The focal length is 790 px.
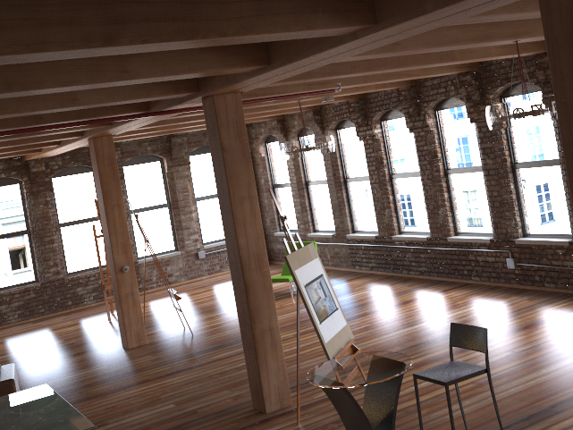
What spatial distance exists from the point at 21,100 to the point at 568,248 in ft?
23.2

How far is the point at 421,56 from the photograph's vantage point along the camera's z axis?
28.4 feet

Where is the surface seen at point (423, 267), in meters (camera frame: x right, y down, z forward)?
(2.25, 0.86, 13.07)

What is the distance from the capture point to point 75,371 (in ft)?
35.5

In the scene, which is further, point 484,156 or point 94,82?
point 484,156

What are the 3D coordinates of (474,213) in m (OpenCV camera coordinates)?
(2.84, -0.03, 11.98)

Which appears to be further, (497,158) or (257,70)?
(497,158)

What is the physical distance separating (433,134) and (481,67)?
1646 millimetres

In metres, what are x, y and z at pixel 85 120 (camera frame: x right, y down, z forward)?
(-2.17, -1.02, 8.52)

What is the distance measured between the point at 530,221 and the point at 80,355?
6.73 meters

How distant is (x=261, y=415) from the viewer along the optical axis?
773 cm

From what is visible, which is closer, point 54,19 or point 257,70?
point 54,19

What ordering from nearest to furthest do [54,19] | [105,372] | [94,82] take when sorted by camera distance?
[54,19]
[94,82]
[105,372]

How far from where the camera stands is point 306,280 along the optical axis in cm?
694

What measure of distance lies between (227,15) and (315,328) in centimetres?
322

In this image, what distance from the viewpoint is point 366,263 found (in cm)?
1453

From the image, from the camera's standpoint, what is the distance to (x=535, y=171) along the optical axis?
10.7 metres

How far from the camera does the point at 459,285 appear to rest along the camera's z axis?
474 inches

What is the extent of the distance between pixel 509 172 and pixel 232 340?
4487 millimetres

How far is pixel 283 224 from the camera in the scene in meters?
7.05

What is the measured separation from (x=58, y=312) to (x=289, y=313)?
19.3 feet

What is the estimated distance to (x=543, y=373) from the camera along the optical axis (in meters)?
7.50

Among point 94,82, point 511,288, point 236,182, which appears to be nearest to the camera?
point 94,82
